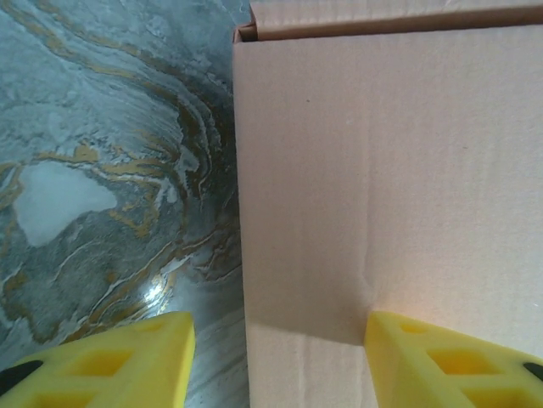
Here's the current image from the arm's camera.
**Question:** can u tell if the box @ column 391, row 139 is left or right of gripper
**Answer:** right

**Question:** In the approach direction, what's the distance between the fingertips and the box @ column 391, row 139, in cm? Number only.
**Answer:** 0.9

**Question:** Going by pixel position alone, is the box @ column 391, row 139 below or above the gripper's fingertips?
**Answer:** above

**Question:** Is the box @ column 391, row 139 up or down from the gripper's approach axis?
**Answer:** up

